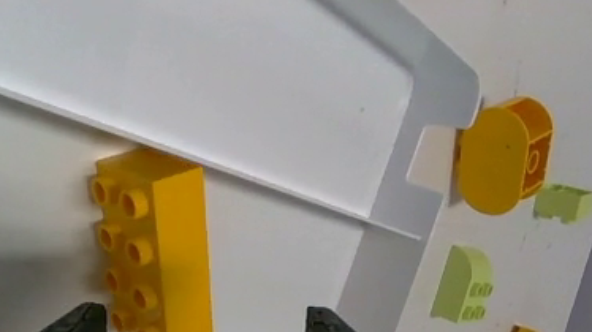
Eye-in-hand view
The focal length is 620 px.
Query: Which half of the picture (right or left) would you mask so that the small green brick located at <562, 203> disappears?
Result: right
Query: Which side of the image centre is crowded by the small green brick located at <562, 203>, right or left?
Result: right
